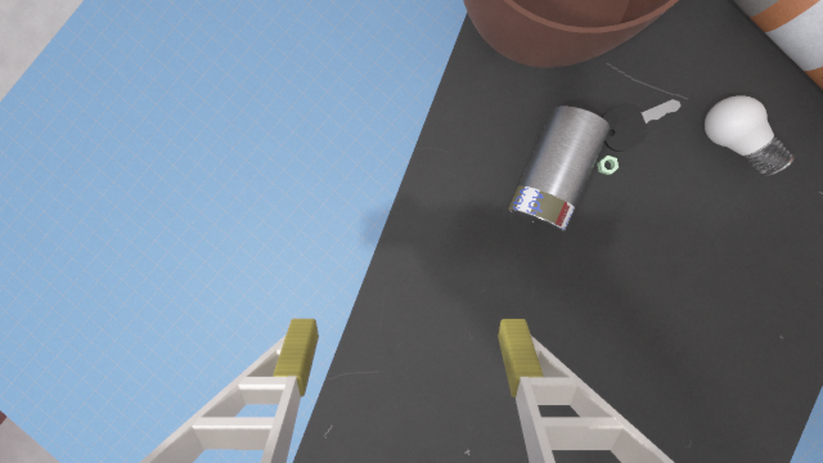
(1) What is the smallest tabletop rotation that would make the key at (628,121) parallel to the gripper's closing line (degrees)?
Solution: 23
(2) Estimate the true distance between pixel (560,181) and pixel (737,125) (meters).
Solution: 0.102
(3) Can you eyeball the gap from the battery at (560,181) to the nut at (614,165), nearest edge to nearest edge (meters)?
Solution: 0.010
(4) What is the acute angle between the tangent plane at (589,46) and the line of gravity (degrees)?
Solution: 2
